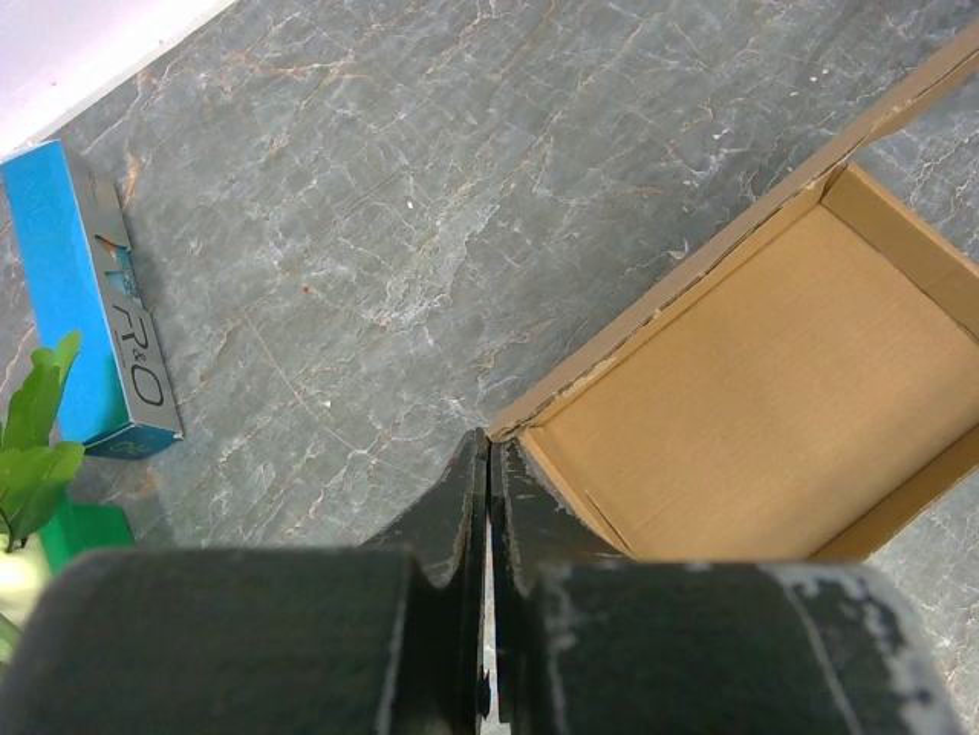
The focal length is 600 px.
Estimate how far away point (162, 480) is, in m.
0.35
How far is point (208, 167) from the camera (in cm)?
38.9
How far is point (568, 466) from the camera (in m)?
0.30
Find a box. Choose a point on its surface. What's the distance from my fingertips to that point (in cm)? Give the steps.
Where the fingertips would meet: pixel (489, 447), depth: about 14.9 cm
Box: pixel (117, 406), depth: about 31.2 cm
Ahead = object depth - fingertip depth = 31.2 - 14.9 = 16.3 cm
Right of the fingertips: about -19.8 cm
Down from the fingertips: about 0.0 cm
Distance = sqrt(ahead^2 + right^2 + down^2) = sqrt(16.3^2 + (-19.8)^2 + 0.0^2) = 25.6 cm
